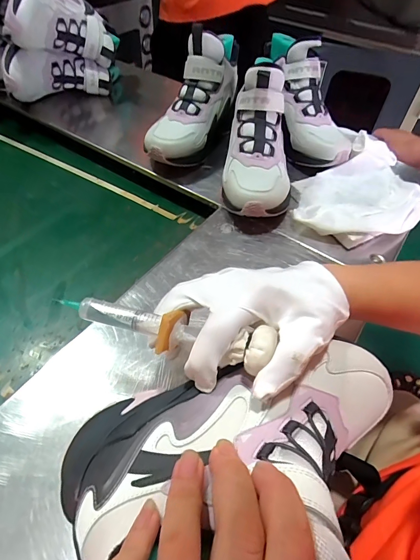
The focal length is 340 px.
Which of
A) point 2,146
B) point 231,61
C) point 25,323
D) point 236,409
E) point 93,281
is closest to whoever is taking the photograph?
point 236,409

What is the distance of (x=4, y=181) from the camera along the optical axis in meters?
0.56

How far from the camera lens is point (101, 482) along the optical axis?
0.19 m

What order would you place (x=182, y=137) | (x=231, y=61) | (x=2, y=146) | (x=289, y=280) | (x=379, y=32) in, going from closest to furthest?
(x=289, y=280) < (x=182, y=137) < (x=231, y=61) < (x=2, y=146) < (x=379, y=32)

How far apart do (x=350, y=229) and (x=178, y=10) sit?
3.239 ft

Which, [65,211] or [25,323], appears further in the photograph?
[65,211]

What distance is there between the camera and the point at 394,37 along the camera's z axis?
121.5 centimetres

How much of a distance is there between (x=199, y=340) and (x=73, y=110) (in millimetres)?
666

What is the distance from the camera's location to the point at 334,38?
1358 mm

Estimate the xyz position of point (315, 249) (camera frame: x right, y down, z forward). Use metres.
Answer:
(0.138, -0.040, 0.447)

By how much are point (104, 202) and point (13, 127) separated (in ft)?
1.01

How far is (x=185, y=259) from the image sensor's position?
1.372 ft

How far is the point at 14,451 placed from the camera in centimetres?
28.1

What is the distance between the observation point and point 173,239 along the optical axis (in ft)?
1.62

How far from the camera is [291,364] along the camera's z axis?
207 mm

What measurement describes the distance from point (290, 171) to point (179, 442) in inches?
18.98

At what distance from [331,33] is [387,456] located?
59.93 inches

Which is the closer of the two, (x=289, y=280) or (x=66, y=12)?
(x=289, y=280)

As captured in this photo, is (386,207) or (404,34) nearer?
(386,207)

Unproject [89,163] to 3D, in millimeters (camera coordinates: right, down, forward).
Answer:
(-210, -203, 596)

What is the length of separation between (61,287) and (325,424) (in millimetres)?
343

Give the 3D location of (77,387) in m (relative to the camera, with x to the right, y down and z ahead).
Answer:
(-0.122, 0.099, 0.315)

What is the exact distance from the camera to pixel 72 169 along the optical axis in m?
0.59
